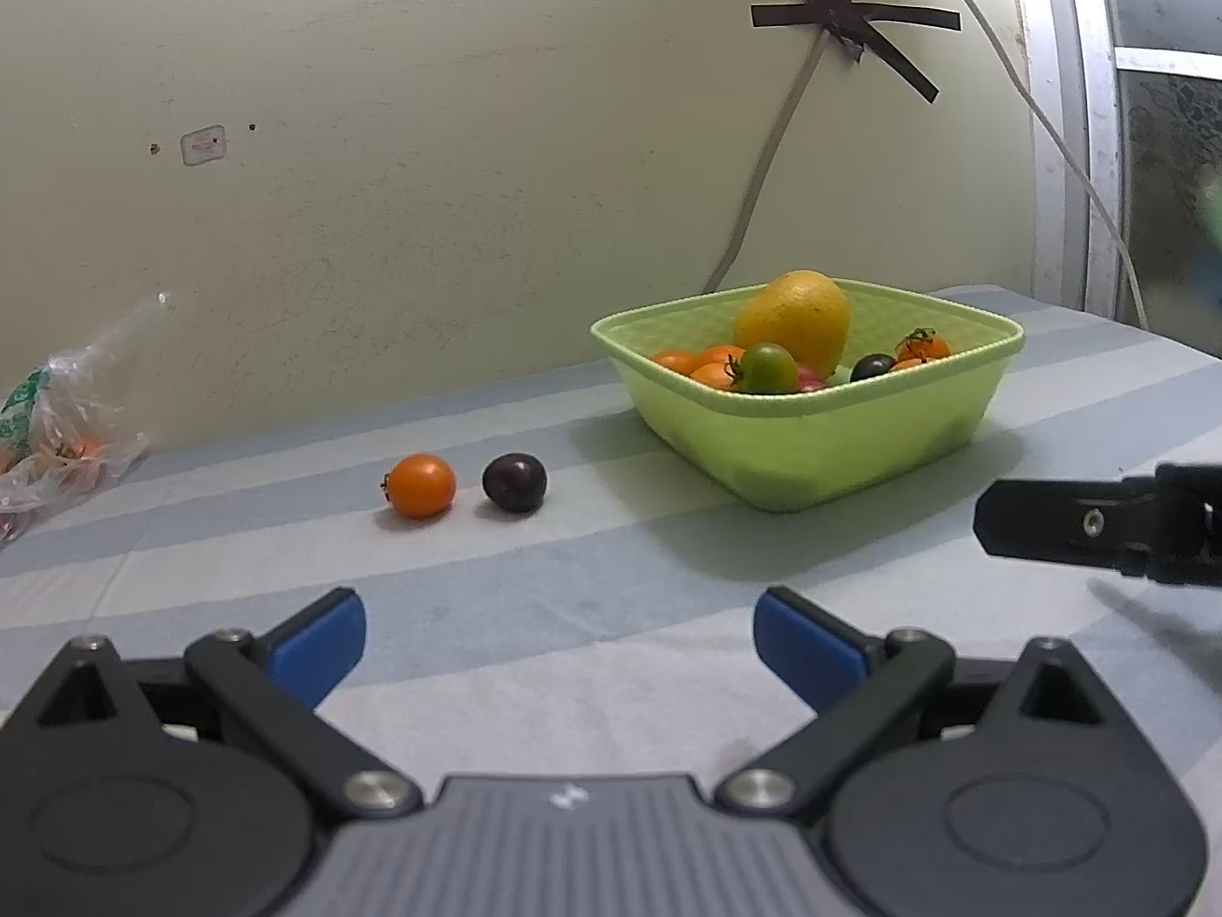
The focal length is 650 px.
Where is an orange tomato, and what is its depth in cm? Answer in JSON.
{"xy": [419, 489], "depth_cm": 27.4}
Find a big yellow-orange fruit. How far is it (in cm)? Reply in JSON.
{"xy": [797, 311], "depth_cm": 31.0}
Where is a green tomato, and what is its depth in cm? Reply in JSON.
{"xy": [768, 370], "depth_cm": 25.4}
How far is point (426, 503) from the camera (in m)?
0.276
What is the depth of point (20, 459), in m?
0.344
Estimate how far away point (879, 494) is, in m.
0.241
